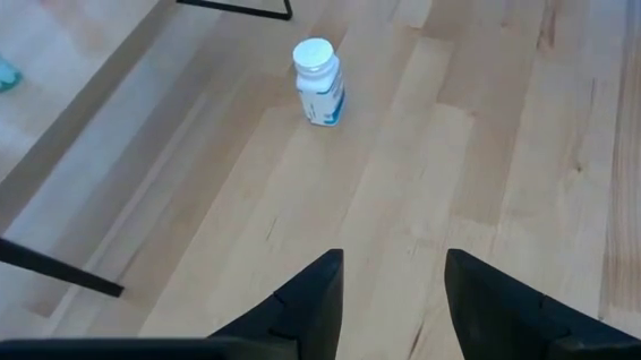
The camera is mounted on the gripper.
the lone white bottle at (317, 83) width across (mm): 48
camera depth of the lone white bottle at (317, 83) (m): 0.361
